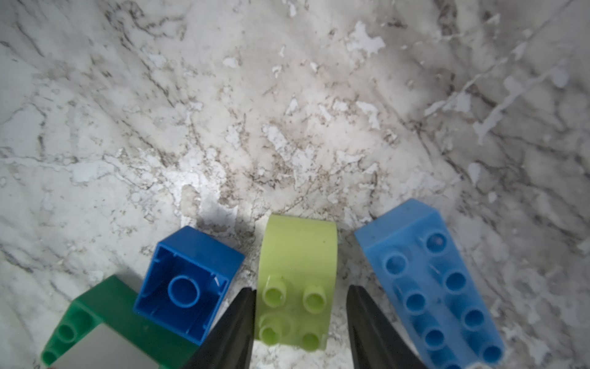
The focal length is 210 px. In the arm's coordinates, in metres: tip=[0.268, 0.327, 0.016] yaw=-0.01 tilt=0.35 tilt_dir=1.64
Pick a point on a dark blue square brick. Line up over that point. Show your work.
Dark blue square brick: at (193, 267)
Spot straight below the gripper: (297, 301)
Gap right in the image ≈ -0.045 m
Gap up in the image ≈ 0.018 m
Image right, in the arm's axes = (cos(yaw), sin(yaw)) = (cos(-0.01), sin(-0.01)) = (1.000, -0.010)
Image up, in the arm's axes = (-sin(yaw), cos(yaw)) = (0.010, 1.000)
Move = gap right × image right + gap up × image up = -0.045 × (1.000, -0.010) + 0.018 × (0.010, 1.000) = (-0.045, 0.018) m
Goal = tip + move = (0.268, 0.327) + (-0.045, 0.018) = (0.223, 0.345) m
Length of the move = √((-0.045)² + 0.018²) = 0.048 m
Already lined up (within 0.02 m)? 0.048 ≥ 0.02, so no
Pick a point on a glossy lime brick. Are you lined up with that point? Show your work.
Glossy lime brick: at (300, 242)
Spot straight below the gripper: (297, 301)
Gap right in the image ≈ 0.001 m
Gap up in the image ≈ 0.029 m
Image right, in the arm's axes = (cos(yaw), sin(yaw)) = (cos(-0.01), sin(-0.01)) = (1.000, -0.010)
Image up, in the arm's axes = (-sin(yaw), cos(yaw)) = (0.010, 1.000)
Move = gap right × image right + gap up × image up = 0.001 × (1.000, -0.010) + 0.029 × (0.010, 1.000) = (0.001, 0.029) m
Goal = tip + move = (0.268, 0.327) + (0.001, 0.029) = (0.269, 0.356) m
Length of the move = √(0.001² + 0.029²) = 0.029 m
Lined up (within 0.02 m)? 0.029 ≥ 0.02, so no
